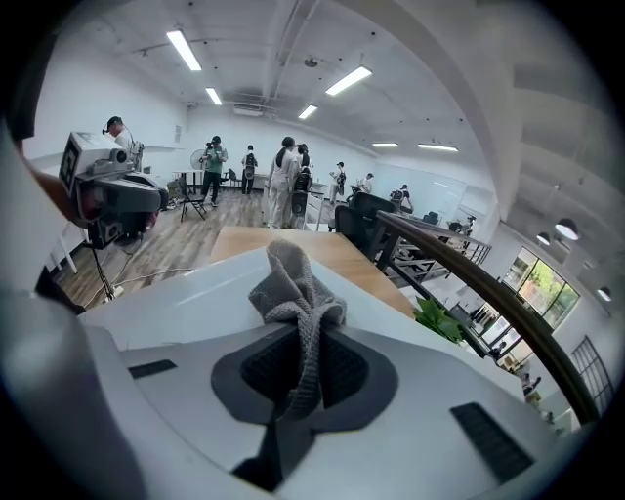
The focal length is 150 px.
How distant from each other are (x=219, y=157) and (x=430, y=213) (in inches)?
237.29

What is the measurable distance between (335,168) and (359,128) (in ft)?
6.213

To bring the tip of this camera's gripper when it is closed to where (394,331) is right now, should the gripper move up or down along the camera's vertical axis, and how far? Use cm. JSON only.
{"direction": "down", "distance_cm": 3.7}

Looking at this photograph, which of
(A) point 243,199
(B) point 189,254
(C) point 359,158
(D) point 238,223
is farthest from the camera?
(C) point 359,158

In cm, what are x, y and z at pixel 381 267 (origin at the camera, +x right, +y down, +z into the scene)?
(43.0, 11.6, 87.9)

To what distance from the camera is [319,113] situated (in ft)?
13.283

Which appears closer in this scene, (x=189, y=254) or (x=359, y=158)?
(x=189, y=254)

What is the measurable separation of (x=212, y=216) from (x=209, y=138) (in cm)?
344.5

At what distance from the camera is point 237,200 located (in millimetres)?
3861

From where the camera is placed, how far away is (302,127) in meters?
4.355

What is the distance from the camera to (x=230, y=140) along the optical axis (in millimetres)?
3953

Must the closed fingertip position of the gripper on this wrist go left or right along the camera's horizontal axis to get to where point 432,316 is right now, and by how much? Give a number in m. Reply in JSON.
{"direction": "right", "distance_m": 0.351}

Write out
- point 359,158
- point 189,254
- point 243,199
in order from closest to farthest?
point 189,254, point 243,199, point 359,158

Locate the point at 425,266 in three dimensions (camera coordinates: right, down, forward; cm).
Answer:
(147.7, 22.9, 167.3)

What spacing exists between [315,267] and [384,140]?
679.3 cm

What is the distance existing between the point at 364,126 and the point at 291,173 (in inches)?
177.60

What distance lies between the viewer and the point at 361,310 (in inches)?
6.22

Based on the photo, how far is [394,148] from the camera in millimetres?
4576

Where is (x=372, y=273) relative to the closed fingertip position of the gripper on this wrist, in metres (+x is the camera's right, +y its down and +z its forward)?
(0.308, 0.074, 0.605)

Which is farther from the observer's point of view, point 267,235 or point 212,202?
point 212,202

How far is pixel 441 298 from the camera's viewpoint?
1.904 meters

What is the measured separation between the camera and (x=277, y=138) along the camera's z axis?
436.5cm

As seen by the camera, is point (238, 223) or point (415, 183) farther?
point (415, 183)

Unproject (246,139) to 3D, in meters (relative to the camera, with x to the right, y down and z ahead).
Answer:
(-2.230, -3.699, 4.104)

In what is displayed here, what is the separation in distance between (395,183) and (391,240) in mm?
5388

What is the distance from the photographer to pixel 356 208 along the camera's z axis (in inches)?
41.12

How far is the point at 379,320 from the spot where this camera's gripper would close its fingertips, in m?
0.095
